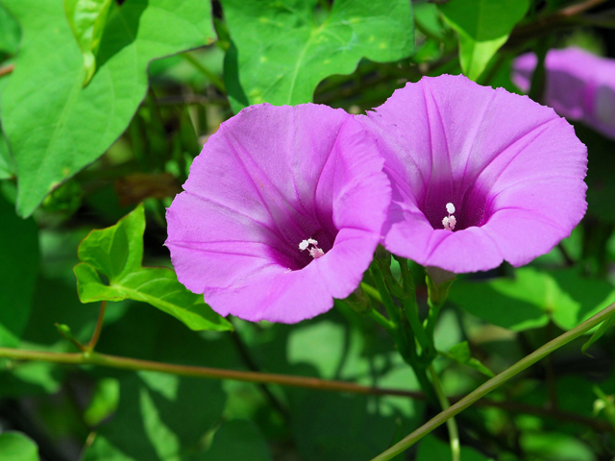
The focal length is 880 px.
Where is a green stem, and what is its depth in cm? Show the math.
Pixel: (412, 306)
Opposite edges: (400, 257), (428, 353)
Span in the image = √((428 - 400)² + (353 - 257)²) = 100 px
Real span ≈ 1.7 cm
Distance from the camera = focal length · real span / span in the image = 880 · 1.7 / 100 = 15.0 cm
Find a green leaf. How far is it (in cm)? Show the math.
Pixel: (135, 278)
Opposite edges: (83, 241), (227, 329)
Span in the image = √((227 - 83)² + (329 - 241)²) = 169 px
Real span ≈ 3.1 cm
Distance from the camera = focal length · real span / span in the image = 880 · 3.1 / 169 = 16.1 cm
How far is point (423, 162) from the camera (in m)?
0.149
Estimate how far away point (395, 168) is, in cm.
14.3
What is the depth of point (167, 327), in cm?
24.0
